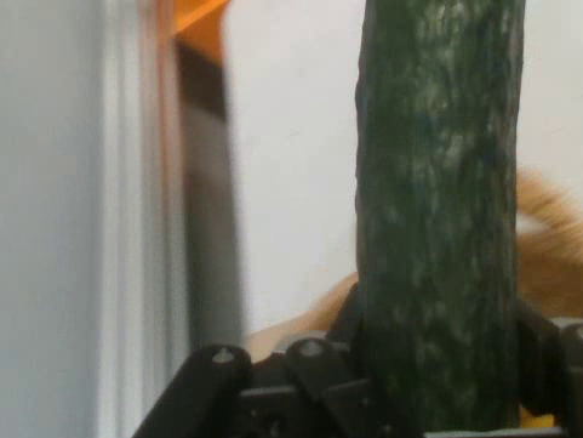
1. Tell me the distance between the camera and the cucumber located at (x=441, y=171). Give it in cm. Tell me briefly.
Approximately 13.5 centimeters.
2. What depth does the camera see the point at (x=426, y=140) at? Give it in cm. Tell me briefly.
Maybe 13.5 centimeters.
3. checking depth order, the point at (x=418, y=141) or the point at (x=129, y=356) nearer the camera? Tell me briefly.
That's the point at (x=418, y=141).
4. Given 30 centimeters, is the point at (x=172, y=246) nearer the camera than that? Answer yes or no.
no
